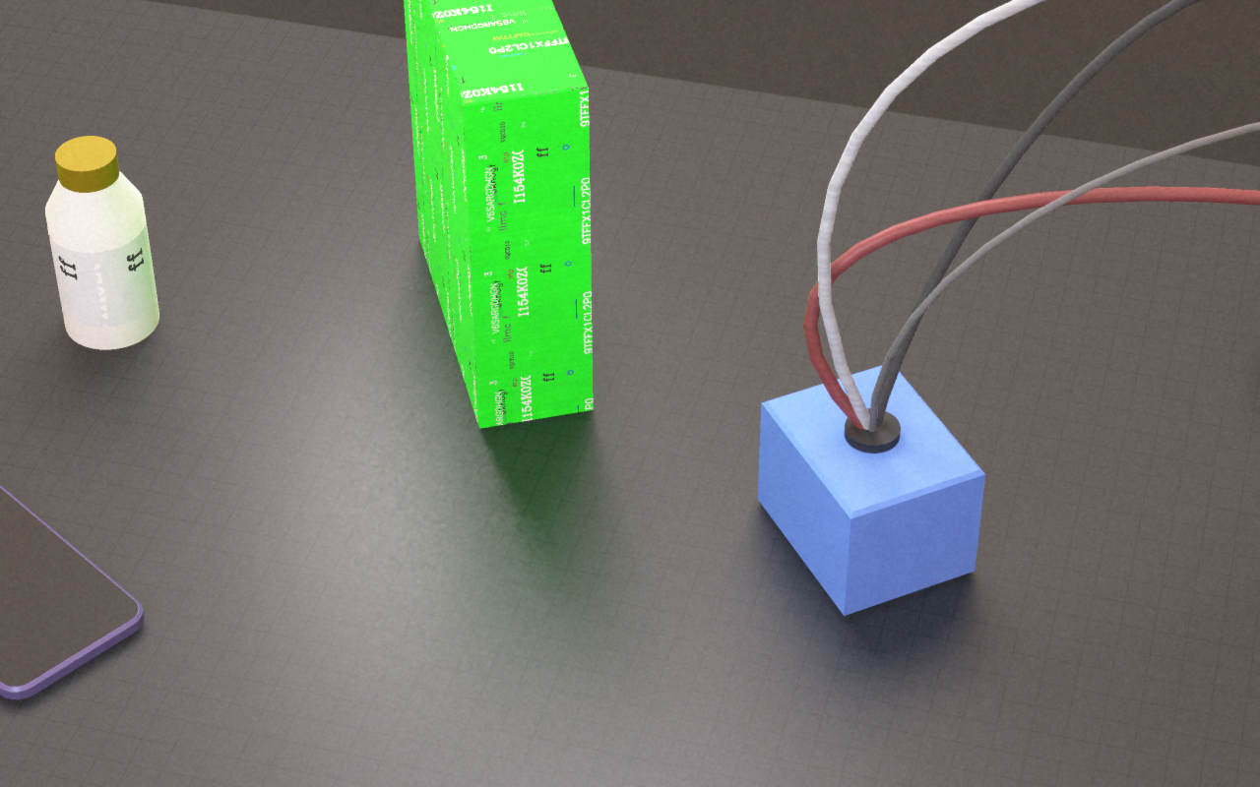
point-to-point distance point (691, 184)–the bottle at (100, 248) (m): 0.33
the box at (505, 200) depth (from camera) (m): 1.27
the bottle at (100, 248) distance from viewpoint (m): 1.36
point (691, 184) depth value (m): 1.51
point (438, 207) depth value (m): 1.37
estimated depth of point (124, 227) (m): 1.36
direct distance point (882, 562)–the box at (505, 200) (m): 0.24
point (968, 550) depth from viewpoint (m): 1.26
